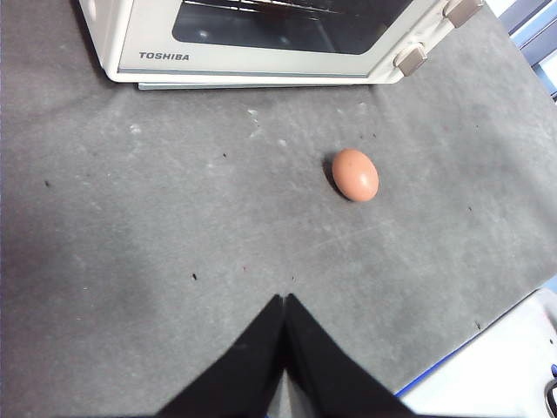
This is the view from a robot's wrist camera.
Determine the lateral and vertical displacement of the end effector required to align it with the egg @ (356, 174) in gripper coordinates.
7.3 cm to the right, then 3.8 cm down

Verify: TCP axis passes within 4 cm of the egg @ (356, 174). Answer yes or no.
no

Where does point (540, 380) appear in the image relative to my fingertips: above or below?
below

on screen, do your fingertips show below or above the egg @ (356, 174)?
below

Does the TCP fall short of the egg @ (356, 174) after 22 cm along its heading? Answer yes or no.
yes

